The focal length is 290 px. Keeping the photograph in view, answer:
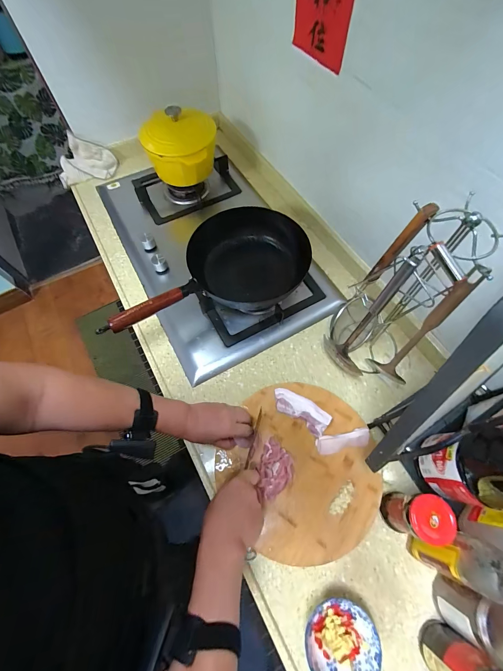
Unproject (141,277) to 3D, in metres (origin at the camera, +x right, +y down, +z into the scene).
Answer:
(-0.308, -0.164, 0.818)

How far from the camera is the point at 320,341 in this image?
704mm

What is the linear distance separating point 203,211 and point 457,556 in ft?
3.107

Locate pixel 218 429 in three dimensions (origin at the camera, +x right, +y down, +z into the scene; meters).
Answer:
(-0.060, 0.171, 0.530)

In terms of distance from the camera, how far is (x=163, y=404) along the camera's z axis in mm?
494

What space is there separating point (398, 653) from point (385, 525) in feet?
0.574

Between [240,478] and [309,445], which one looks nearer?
[240,478]

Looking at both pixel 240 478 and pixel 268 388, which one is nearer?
pixel 240 478

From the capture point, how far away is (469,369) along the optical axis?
0.256 m

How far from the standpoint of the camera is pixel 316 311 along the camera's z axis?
74.5 cm

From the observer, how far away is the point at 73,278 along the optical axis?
1693 mm

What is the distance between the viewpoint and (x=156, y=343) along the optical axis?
71.3 cm

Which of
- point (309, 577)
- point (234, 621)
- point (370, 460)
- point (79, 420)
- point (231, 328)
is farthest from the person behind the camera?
point (231, 328)

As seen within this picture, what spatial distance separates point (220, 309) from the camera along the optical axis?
75.0cm

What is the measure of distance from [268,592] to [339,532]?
15.9 cm

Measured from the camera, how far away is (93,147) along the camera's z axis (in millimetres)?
908

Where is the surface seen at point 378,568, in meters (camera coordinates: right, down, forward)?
(0.226, 0.414, 0.519)

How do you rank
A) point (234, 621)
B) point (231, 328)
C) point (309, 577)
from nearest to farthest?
point (234, 621) < point (309, 577) < point (231, 328)

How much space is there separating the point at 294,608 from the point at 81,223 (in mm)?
2081

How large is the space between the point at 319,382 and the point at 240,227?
424 mm

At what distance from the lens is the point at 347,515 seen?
53.7 centimetres

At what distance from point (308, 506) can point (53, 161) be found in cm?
224.8

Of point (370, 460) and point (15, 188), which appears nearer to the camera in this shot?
point (370, 460)
